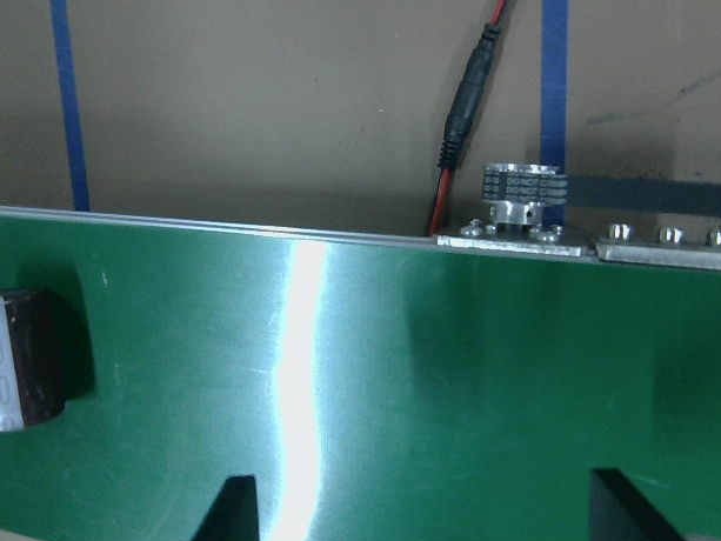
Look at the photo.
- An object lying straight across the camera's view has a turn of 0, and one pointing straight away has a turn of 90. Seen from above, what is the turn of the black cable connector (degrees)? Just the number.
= 72
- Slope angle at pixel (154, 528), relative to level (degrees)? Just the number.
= 3
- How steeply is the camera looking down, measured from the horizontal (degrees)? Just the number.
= 70
